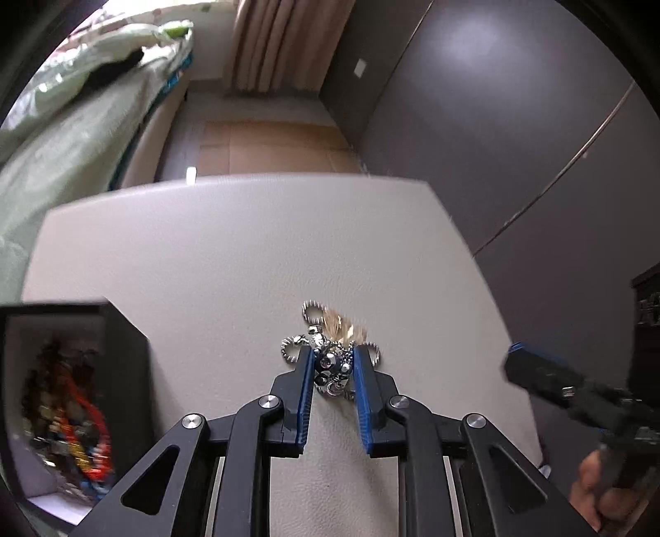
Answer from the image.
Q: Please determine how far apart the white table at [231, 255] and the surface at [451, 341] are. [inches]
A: Best guess: 7.1 inches.
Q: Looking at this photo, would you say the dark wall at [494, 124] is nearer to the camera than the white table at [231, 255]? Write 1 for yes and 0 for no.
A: 0
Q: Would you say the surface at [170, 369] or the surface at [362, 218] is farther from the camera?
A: I think the surface at [362, 218].
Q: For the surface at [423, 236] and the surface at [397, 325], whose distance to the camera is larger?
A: the surface at [423, 236]
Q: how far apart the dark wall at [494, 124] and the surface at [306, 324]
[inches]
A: I'd say 25.8 inches.
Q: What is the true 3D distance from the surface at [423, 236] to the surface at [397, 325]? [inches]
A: approx 4.0 inches
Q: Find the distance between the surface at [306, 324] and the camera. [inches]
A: Its depth is about 6.3 inches.
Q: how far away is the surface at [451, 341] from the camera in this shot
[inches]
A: Maybe 7.4 inches.
